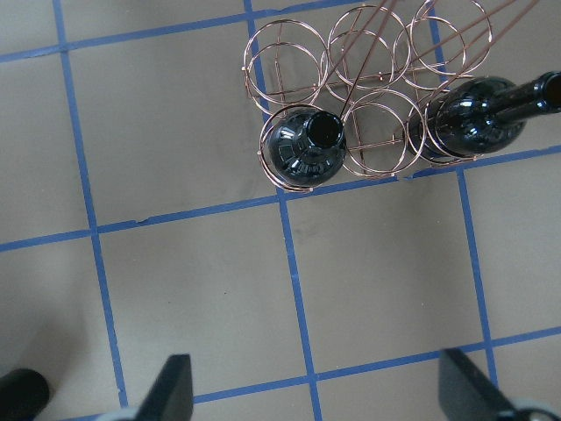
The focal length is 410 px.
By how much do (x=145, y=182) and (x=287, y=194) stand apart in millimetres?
184

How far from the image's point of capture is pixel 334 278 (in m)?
0.53

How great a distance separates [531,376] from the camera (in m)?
0.55

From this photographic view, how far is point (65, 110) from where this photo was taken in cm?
51.9

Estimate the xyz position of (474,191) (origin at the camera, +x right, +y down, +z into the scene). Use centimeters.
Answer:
(25.2, -2.2, 54.0)

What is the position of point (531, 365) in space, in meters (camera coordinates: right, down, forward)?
(0.333, 0.213, 0.545)

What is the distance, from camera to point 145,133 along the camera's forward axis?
0.52 m

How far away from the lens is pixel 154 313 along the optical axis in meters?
0.53

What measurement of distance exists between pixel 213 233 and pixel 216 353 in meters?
0.16

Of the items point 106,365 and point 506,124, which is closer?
point 506,124

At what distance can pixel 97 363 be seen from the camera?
523 millimetres

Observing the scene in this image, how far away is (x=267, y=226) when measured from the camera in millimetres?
530

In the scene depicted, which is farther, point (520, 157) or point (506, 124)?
point (520, 157)

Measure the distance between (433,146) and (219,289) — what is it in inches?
12.36

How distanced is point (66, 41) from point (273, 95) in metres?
0.27

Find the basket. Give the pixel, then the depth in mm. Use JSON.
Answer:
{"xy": [368, 62], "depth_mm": 535}

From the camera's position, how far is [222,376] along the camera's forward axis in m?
0.53
